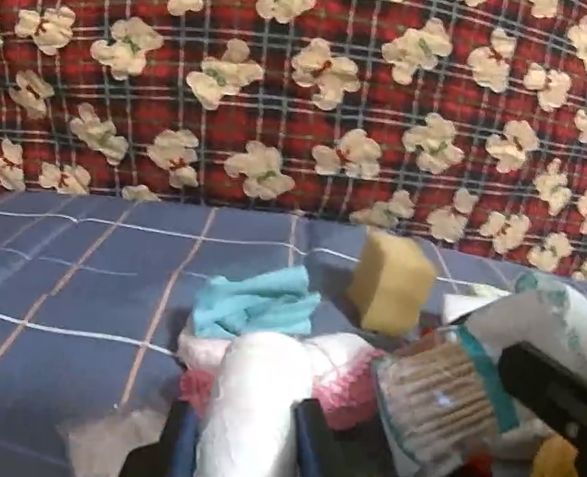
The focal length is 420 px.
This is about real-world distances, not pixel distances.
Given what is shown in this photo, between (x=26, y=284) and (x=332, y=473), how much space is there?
0.938ft

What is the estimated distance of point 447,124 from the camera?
1.450 ft

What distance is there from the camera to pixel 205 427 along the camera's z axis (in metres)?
0.107

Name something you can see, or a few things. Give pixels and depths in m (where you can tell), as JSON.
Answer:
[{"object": "crumpled clear plastic bag", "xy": [115, 441]}, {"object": "pink-and-white cloth", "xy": [347, 380], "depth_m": 0.187}, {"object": "white rolled towel", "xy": [241, 455], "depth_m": 0.094}, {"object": "teal cloth", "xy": [258, 308], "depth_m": 0.227}, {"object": "yellow sponge", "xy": [391, 284], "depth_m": 0.282}]

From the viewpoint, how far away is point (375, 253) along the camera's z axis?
11.88 inches

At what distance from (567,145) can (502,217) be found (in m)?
0.142

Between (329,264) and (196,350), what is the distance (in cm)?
20.0

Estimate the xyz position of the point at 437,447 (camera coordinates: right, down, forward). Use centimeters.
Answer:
(5.8, 7.7, 13.9)

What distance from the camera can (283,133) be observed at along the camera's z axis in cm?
43.8

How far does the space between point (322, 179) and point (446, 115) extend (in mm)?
162

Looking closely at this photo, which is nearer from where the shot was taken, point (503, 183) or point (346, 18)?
point (346, 18)

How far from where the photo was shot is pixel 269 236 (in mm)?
427

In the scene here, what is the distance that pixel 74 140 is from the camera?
17.45 inches

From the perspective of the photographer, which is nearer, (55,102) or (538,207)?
(55,102)

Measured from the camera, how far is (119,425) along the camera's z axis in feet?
0.528

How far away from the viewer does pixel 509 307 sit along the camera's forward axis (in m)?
0.134

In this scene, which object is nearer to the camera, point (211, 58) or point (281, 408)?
point (281, 408)

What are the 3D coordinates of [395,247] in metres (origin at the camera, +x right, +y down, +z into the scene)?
(0.074, 0.005, 0.297)
